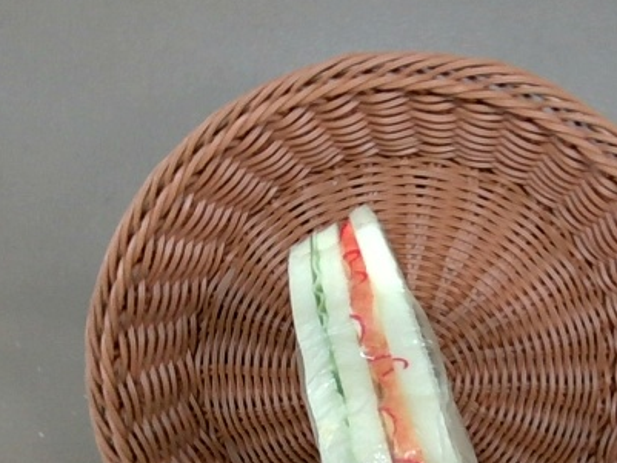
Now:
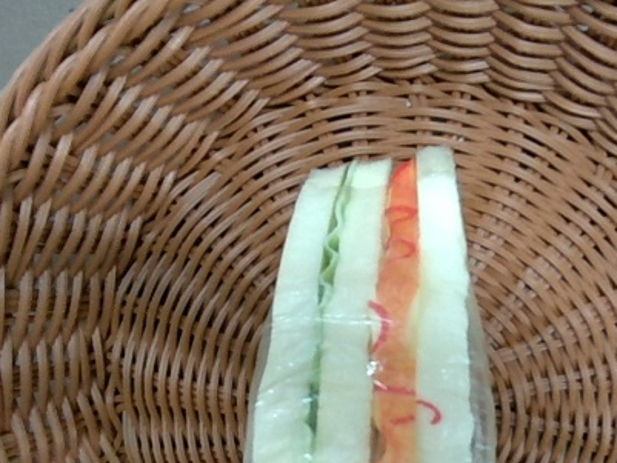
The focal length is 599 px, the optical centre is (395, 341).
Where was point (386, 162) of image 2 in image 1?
[334, 226]
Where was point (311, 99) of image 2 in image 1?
[275, 201]
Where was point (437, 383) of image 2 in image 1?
[401, 346]
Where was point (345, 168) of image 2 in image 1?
[310, 239]
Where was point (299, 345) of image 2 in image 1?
[319, 353]
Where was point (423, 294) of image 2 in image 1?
[378, 299]
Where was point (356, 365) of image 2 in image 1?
[353, 352]
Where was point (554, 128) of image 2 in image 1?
[432, 164]
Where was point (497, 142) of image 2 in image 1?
[399, 185]
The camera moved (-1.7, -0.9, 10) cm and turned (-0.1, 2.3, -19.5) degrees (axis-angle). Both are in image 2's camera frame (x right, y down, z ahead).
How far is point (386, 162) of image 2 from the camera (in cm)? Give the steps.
Same point in image 1: (334, 226)
Lens distortion: small
Corrected for the turn = (334, 226) rotated by (0.1, -2.3, 19.5) degrees = (352, 207)
Shift in y = 207 - 162 = 45 px
Pixels from centre = 207 - 341 = -134 px
Depth = (focal length * move down - pixels from centre * move ahead) / shift = (599 * (-0.9) - (-134) * 10) / 45 = (-539.1 - (-1340)) / 45 = 800.9 / 45 = 17.8 cm
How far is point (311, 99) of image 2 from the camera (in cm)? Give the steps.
Same point in image 1: (275, 201)
Lens distortion: small
Corrected for the turn = (275, 201) rotated by (0.1, -2.3, 19.5) degrees = (305, 163)
Shift in y = 163 - 99 = 64 px
Pixels from centre = 163 - 341 = -178 px
Depth = (focal length * move down - pixels from centre * move ahead) / shift = (599 * (-0.9) - (-178) * 10) / 64 = (-539.1 - (-1780)) / 64 = 1240.9 / 64 = 19.4 cm
